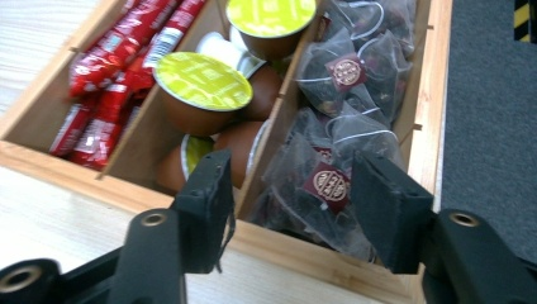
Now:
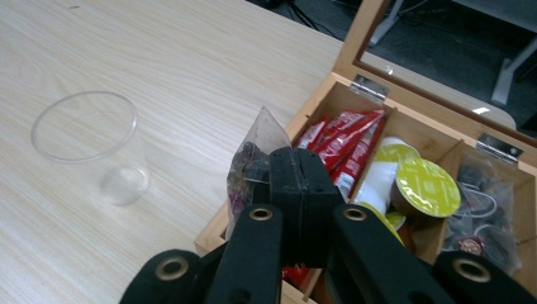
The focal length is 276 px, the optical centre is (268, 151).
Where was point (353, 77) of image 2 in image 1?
out of view
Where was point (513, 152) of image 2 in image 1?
out of view
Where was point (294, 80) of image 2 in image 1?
out of view
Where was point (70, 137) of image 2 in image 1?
out of view
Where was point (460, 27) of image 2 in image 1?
out of view
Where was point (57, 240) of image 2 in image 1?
out of view
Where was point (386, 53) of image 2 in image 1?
out of view
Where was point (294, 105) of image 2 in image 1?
out of view
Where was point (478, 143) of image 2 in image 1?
out of view
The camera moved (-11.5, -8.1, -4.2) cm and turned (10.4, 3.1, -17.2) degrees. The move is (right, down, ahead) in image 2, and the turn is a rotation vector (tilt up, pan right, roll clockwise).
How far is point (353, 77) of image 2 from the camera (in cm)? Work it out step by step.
Match in image 1: out of view, so can't triangulate
Depth by eye ≈ 30.1 cm
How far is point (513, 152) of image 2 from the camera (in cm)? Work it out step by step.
Match in image 1: out of view, so can't triangulate
Depth by eye ≈ 26.4 cm
